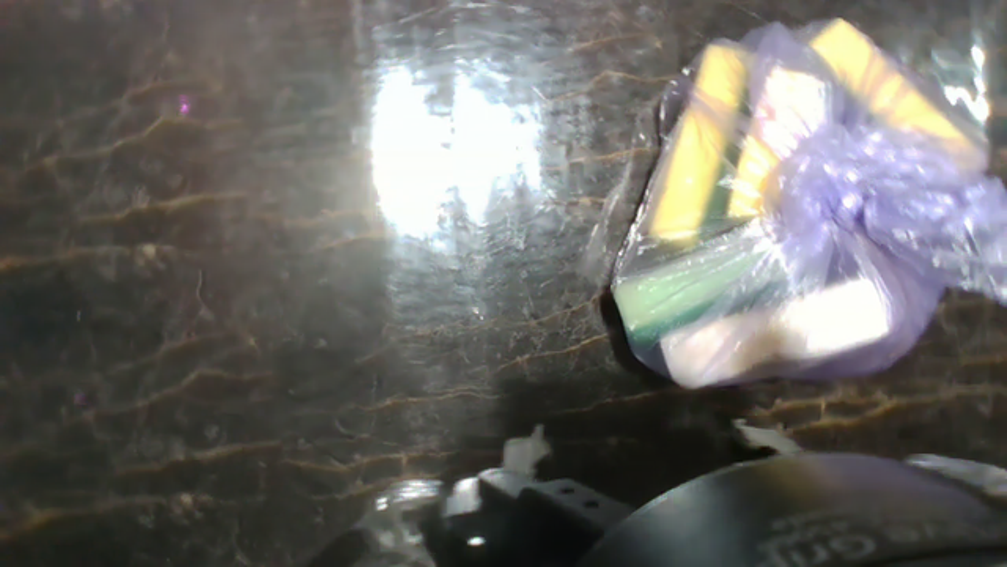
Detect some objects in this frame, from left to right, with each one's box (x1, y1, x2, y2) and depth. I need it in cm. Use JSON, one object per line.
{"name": "purple plastic bag", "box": [612, 20, 1007, 387], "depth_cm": 31.9}
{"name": "yellow sponge", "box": [648, 44, 749, 243], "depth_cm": 35.0}
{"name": "yellow sponge", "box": [729, 66, 829, 217], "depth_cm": 32.9}
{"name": "yellow sponge", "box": [810, 19, 985, 159], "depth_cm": 35.4}

